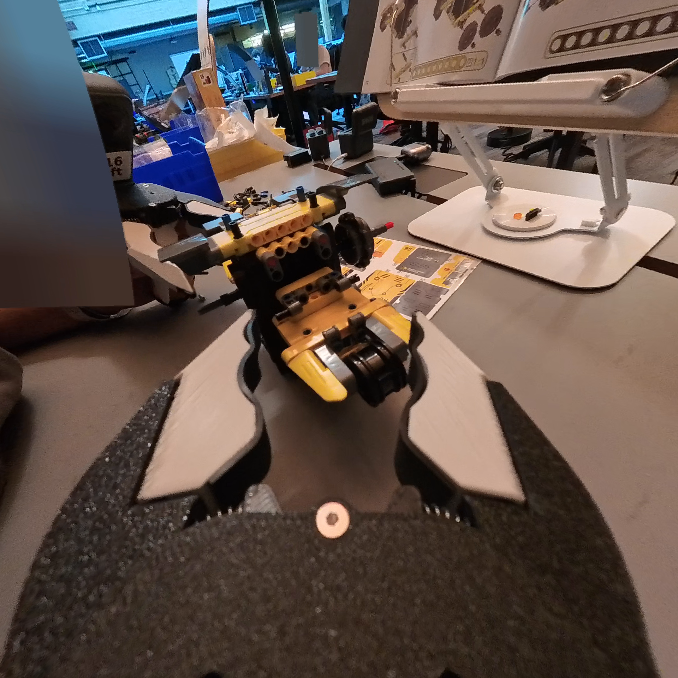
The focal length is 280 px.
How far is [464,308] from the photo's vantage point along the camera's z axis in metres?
0.257

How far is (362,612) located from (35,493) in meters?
0.291

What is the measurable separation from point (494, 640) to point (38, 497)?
301mm

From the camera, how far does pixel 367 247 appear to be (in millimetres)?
167

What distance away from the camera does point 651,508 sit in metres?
0.138

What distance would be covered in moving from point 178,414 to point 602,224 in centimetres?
38.8

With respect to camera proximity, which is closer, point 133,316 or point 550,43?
point 550,43

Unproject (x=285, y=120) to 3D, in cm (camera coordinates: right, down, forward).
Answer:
(-62.3, -256.2, 333.7)

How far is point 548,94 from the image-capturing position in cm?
17.0

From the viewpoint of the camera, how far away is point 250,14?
4752mm

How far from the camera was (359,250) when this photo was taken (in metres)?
0.170

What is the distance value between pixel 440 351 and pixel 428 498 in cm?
5.0

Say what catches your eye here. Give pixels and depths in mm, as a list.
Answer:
- model [312,293]: 171 mm
- open instruction booklet [477,33]: 210 mm

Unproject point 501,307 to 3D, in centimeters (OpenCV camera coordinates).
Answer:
(14.2, -2.8, 24.9)

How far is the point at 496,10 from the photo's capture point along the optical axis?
199 millimetres

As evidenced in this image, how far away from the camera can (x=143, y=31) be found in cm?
461.7

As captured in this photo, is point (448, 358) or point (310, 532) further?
point (448, 358)

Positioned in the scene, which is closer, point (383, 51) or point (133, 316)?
point (383, 51)
